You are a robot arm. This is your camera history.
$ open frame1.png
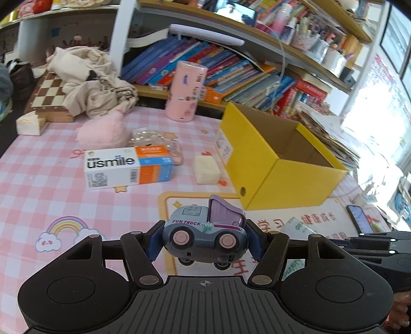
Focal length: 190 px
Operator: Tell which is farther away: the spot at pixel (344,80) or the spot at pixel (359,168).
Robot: spot at pixel (359,168)
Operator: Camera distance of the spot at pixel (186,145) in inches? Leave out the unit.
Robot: 17.3
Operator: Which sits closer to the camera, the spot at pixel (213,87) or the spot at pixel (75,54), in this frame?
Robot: spot at pixel (75,54)
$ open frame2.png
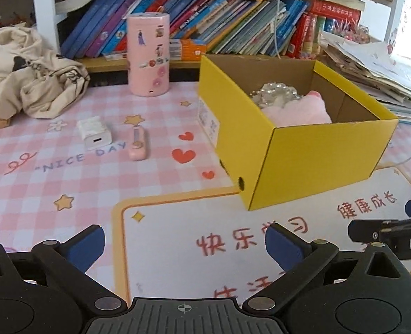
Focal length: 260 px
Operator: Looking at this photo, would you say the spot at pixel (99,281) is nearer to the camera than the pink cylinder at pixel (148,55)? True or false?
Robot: True.
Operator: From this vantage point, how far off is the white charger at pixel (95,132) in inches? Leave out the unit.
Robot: 14.2
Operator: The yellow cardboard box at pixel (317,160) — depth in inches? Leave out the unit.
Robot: 11.3
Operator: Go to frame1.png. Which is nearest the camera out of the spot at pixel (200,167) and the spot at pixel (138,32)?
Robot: spot at pixel (200,167)
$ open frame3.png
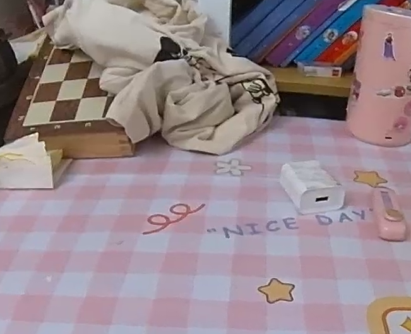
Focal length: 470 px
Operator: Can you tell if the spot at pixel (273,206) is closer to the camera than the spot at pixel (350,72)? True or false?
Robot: True.
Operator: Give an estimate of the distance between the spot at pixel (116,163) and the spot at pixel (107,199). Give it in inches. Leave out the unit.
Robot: 2.8
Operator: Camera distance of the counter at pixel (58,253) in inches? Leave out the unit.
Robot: 14.8
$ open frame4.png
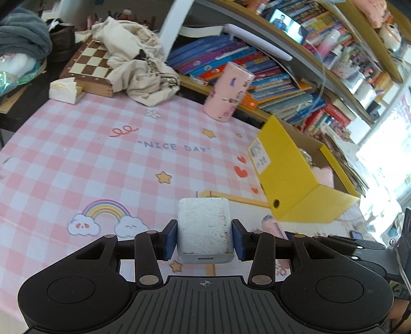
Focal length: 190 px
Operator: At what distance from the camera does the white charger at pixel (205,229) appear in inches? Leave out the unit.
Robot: 5.3
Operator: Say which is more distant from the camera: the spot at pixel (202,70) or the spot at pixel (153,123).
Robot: spot at pixel (202,70)
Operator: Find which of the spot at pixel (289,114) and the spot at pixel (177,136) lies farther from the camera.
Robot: spot at pixel (289,114)
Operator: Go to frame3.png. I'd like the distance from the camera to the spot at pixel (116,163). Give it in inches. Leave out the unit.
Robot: 20.1
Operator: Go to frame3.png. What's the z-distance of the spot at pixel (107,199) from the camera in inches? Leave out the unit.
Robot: 17.6
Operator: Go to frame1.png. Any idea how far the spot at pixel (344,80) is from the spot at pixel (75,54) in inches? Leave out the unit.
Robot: 38.2
